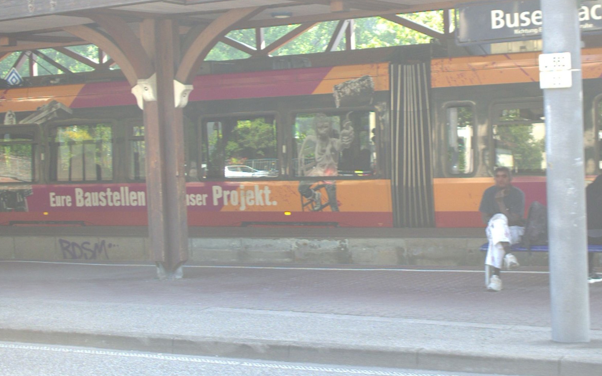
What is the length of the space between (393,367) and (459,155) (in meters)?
13.0

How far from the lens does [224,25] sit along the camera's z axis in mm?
14735

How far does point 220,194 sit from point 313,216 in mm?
2136

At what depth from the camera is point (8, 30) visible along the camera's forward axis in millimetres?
14921

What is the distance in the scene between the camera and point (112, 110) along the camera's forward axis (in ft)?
82.9

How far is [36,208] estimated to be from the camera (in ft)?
87.0

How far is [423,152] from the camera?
71.3ft

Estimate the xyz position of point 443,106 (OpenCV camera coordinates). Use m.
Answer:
(2.46, -1.40, 21.60)

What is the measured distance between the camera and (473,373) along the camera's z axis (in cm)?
857

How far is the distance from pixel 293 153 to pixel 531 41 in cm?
1093

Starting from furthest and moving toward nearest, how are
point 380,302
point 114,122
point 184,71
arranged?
1. point 114,122
2. point 184,71
3. point 380,302

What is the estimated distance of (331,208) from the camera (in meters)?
22.9

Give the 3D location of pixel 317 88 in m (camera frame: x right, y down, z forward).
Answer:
(0.30, -1.80, 22.83)

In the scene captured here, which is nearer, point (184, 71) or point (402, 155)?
point (184, 71)

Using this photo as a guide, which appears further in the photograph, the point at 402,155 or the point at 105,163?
the point at 105,163

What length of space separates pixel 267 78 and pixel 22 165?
28.6ft

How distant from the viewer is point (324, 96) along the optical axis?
74.7 ft

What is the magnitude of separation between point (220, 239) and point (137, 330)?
10955 mm

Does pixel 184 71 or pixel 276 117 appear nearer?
pixel 184 71

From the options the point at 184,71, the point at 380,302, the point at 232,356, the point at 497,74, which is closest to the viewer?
the point at 232,356

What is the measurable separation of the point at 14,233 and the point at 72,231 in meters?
1.29

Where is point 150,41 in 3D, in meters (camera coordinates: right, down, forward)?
(-1.80, -1.74, 14.94)

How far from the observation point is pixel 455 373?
8.62 metres
